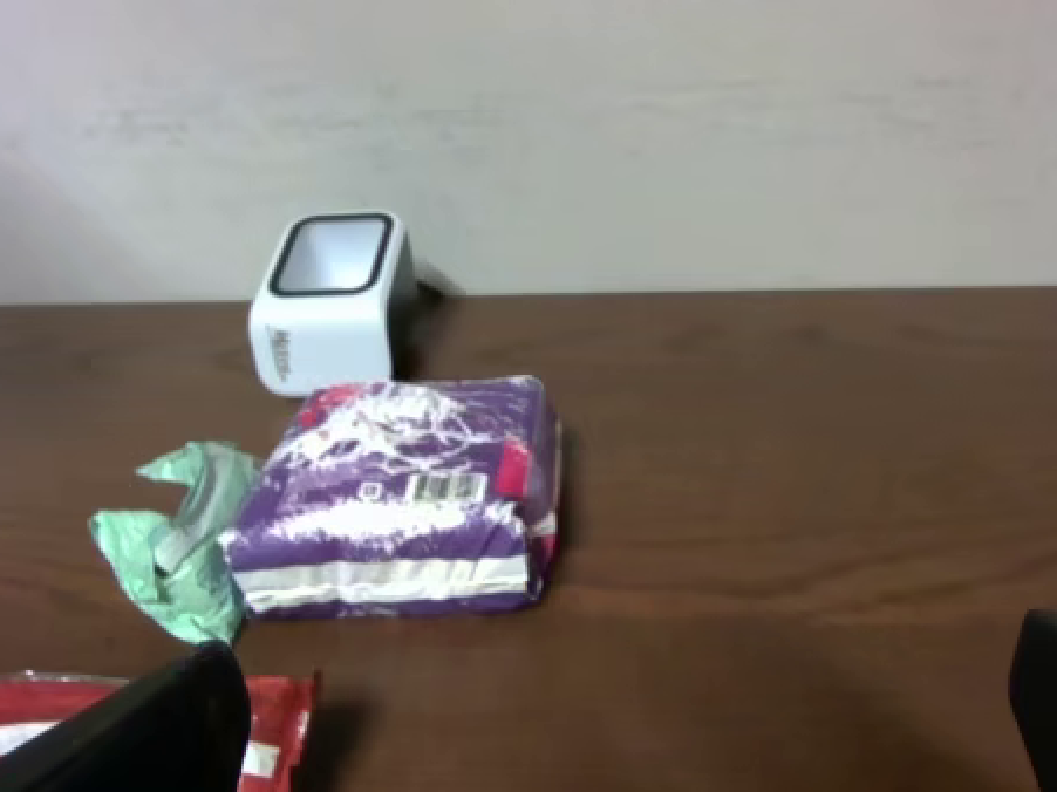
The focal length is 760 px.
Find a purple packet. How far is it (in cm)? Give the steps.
Pixel: (394, 523)
Endpoints: (246, 503), (557, 492)
Apparent size = √((557 - 246)² + (503 - 492)²) = 311 px
True size ≈ 13.0 cm
Distance = focal length × true size / apparent size = 760 × 13.0 / 311 = 31.8 cm
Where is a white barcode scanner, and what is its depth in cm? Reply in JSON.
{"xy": [331, 305], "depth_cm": 47.0}
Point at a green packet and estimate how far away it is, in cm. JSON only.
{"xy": [160, 549], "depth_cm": 30.6}
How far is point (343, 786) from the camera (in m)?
0.264
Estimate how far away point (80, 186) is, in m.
0.600
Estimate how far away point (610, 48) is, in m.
0.523
